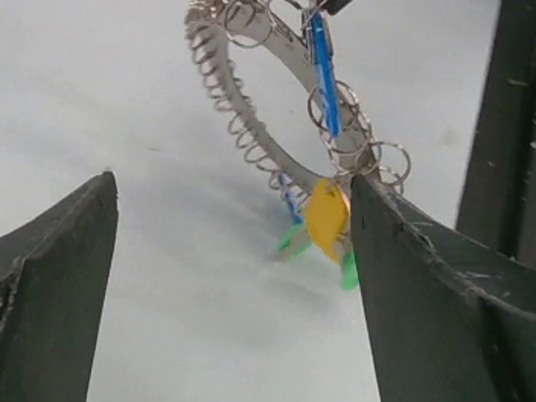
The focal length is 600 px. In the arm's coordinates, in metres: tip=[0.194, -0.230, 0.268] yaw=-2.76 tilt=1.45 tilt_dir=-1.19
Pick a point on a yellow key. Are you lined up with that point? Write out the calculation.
Yellow key: at (326, 212)
Going straight down, the gripper lands at: (258, 369)
Error right in the picture: about 0.038 m
Error up in the picture: about 0.051 m
Picture right, in the arm's axes = (cos(yaw), sin(yaw)) = (cos(-2.76), sin(-2.76)) = (-0.928, -0.372)
Picture up, in the arm's axes = (-sin(yaw), cos(yaw)) = (0.372, -0.928)
Move = error right * picture right + error up * picture up = 0.038 * (-0.928, -0.372) + 0.051 * (0.372, -0.928) = (-0.016, -0.061) m
Goal = tip + move = (0.194, -0.230) + (-0.016, -0.061) = (0.178, -0.291) m
Distance to move = sqrt((-0.016)^2 + (-0.061)^2) = 0.063 m
Lined up (within 0.02 m)? 0.063 >= 0.02, so no
